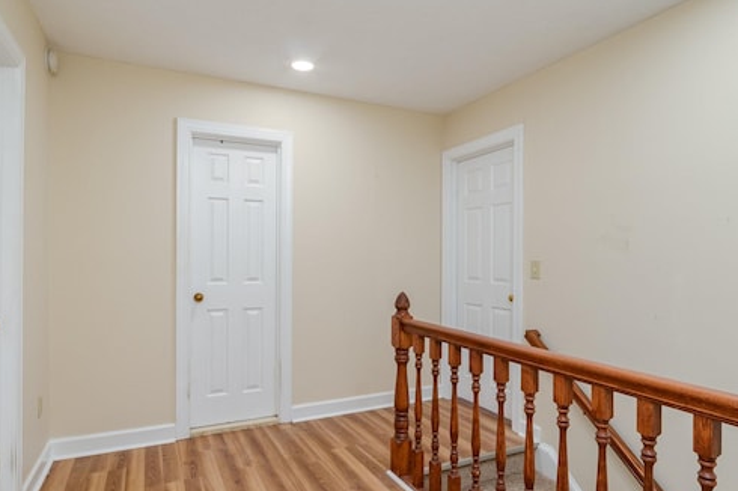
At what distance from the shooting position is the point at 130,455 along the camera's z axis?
9.08ft

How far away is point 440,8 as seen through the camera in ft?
7.72

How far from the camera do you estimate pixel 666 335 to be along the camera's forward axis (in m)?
2.27

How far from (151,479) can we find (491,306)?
98.3 inches

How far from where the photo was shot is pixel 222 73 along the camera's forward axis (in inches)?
124

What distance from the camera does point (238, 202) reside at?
10.9ft

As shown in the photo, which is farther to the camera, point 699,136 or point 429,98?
point 429,98

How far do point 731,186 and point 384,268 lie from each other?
2.31 m

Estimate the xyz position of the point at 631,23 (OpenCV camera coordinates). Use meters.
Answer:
(1.39, -1.17, 2.47)

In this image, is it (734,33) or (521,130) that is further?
(521,130)

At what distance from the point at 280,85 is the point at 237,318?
169 cm

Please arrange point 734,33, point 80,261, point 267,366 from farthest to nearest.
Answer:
point 267,366 > point 80,261 > point 734,33

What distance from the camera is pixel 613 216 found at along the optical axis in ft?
8.43

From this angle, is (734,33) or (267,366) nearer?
(734,33)

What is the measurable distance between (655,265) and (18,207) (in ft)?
10.1

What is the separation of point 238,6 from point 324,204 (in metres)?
1.50

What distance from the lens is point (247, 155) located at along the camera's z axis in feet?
11.0

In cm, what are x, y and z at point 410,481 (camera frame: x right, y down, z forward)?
(22, 127, 240)

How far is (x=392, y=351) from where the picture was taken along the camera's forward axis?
373 cm

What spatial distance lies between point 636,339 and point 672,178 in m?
0.85

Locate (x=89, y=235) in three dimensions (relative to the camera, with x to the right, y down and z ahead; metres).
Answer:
(-1.71, -0.05, 2.86)

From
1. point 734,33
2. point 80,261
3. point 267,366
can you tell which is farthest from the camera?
point 267,366

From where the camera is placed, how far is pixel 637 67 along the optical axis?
97.3 inches
